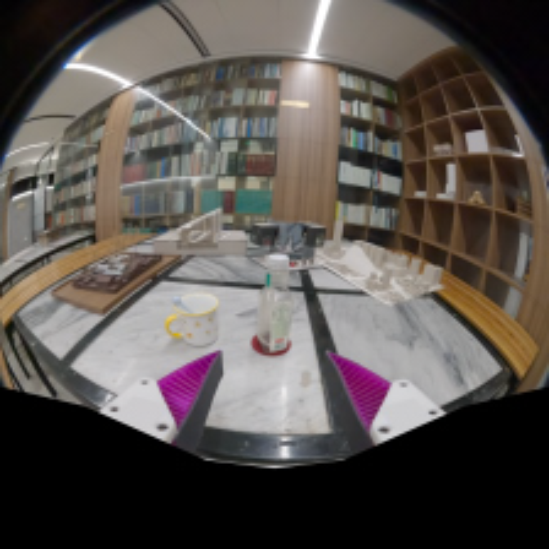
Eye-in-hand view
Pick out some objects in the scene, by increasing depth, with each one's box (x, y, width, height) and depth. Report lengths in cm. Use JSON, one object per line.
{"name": "clear bottle", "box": [257, 255, 37, 98], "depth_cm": 40.2}
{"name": "white mug", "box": [164, 294, 54, 52], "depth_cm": 48.8}
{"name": "brown architectural model", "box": [74, 252, 88, 42], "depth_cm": 62.0}
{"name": "white architectural model", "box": [319, 230, 125, 74], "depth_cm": 81.2}
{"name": "white architectural model", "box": [152, 208, 96, 47], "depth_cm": 114.3}
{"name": "wooden bookshelf", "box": [336, 66, 88, 179], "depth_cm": 211.4}
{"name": "wooden bookshelf", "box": [120, 59, 162, 174], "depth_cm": 233.5}
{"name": "book", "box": [223, 191, 12, 22], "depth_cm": 246.7}
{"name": "book", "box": [201, 189, 22, 24], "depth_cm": 247.3}
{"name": "book", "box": [235, 189, 37, 27], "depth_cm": 248.8}

